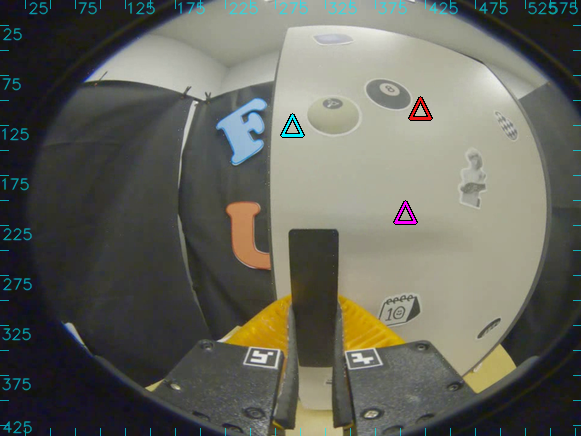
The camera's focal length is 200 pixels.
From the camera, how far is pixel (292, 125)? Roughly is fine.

Around 16 cm.

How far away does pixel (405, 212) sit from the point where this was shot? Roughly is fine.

Around 14 cm.

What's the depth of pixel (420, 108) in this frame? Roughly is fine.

Around 13 cm.

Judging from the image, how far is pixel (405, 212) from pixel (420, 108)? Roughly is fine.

Around 12 cm.

